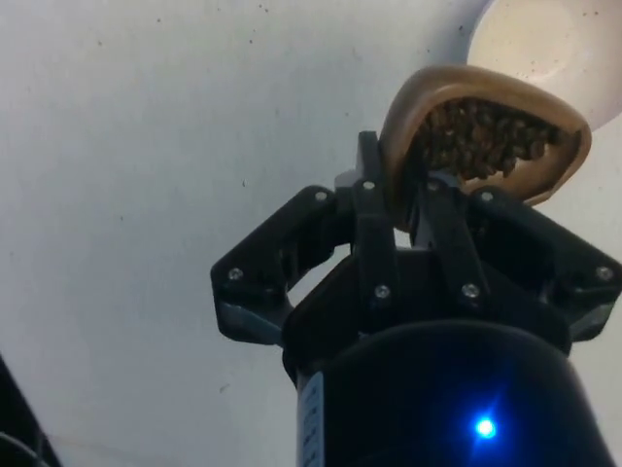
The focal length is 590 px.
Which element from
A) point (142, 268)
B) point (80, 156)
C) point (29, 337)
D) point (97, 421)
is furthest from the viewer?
point (97, 421)

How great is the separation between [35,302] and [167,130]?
237 mm

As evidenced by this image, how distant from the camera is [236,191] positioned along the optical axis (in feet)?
1.630

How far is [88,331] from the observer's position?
595mm

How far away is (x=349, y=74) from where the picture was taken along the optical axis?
17.24 inches

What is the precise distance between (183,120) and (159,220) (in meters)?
0.098

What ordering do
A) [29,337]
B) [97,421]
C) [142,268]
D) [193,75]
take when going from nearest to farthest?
[193,75]
[142,268]
[29,337]
[97,421]

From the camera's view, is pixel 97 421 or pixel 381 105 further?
pixel 97 421

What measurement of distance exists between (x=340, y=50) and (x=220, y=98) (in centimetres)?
9.9

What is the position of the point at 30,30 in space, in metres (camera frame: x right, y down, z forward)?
(-0.205, -0.155, 0.433)

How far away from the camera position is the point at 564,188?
48.0cm

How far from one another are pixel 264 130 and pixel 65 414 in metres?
0.419

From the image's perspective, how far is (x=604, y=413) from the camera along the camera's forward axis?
620 mm

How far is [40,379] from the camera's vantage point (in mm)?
637

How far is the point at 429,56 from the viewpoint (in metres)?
0.428

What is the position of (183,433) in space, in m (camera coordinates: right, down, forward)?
(-0.147, 0.215, 0.675)

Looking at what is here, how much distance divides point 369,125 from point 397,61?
5.1 cm

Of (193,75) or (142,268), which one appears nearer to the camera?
(193,75)

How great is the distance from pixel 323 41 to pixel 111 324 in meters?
0.346

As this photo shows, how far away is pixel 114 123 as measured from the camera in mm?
469

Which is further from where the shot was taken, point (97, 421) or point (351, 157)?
point (97, 421)

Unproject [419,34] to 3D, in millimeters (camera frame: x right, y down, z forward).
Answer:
(75, -148, 420)

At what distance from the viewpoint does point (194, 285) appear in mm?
556
